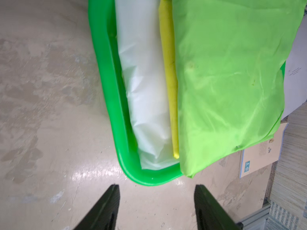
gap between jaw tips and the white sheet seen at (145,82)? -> Distance is 13.1 cm.
